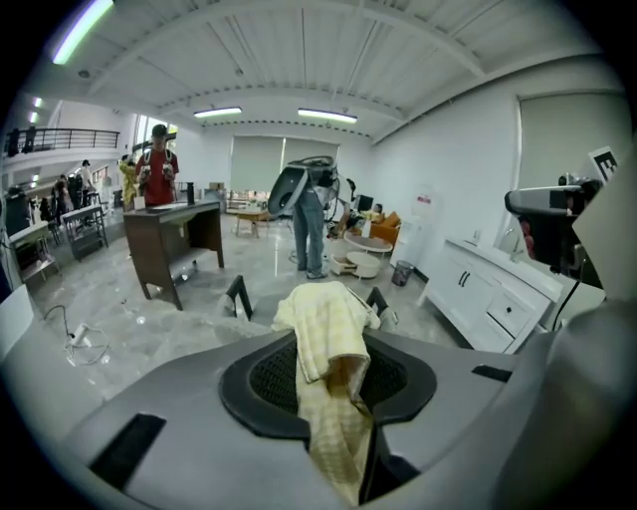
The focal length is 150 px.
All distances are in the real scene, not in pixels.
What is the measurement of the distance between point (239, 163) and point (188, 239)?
3.73 metres

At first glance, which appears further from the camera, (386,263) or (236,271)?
(386,263)

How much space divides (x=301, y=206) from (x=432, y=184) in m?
1.99

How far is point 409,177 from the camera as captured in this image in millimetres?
2405

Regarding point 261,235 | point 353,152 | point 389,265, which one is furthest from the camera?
point 353,152

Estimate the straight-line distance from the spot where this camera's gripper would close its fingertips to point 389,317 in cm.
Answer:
36.8

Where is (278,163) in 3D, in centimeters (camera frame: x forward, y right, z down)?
(396.8, -129.7, -269.1)

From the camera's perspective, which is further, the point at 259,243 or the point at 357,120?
the point at 357,120

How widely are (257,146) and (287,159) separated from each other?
1006 millimetres

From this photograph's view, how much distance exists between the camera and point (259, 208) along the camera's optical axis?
2.61 meters

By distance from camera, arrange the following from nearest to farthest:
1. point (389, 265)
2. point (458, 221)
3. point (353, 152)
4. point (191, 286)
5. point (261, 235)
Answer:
point (191, 286) < point (458, 221) < point (389, 265) < point (261, 235) < point (353, 152)

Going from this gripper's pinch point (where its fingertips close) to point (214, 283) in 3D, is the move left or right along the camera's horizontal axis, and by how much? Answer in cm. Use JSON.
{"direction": "left", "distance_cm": 106.3}

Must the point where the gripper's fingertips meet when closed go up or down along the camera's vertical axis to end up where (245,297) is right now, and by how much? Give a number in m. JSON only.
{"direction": "down", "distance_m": 0.104}

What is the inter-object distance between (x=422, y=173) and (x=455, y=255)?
1.79m

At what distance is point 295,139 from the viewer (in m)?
3.72

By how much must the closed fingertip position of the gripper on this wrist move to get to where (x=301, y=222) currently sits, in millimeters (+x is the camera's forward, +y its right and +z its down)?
(1460, -231, -395)

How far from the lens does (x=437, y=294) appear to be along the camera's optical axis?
3.899ft

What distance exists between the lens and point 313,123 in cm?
333.0

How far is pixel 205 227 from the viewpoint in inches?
53.22

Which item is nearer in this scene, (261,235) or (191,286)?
(191,286)

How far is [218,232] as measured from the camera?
4.578 feet

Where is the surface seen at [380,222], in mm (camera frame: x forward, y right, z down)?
(3065, 1255, -687)

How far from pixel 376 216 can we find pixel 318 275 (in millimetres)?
2286

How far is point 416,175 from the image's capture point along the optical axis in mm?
2213

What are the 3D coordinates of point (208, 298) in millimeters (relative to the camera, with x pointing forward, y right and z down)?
(1086, -973, 375)

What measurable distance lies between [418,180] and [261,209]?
287.1 cm

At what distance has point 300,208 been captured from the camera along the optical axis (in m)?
1.50
